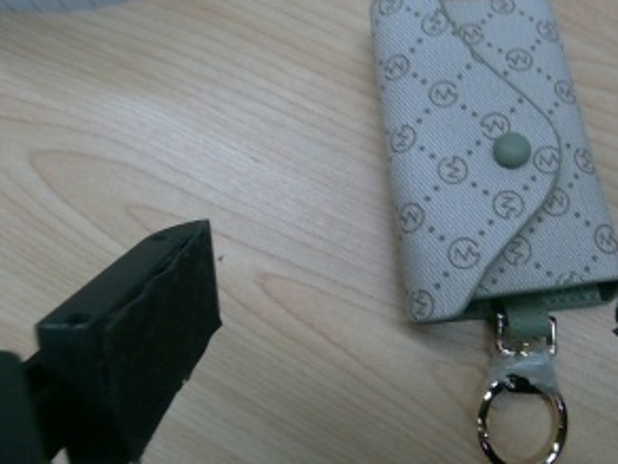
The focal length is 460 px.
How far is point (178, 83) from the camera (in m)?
0.162
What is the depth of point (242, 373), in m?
0.134
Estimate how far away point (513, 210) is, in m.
0.125
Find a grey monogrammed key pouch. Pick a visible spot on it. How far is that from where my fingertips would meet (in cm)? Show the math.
Where the fingertips would meet: pixel (414, 236), depth ≈ 11.2 cm
Grey monogrammed key pouch: pixel (504, 223), depth ≈ 12.4 cm
Forward = object depth − fingertip depth = 12.4 − 11.2 = 1.2 cm
Right of the fingertips ≈ 2.5 cm
Down from the fingertips ≈ -0.3 cm
Total distance = √(forward² + right² + down²) = √(1.2² + 2.5² + (-0.3)²) = 2.8 cm
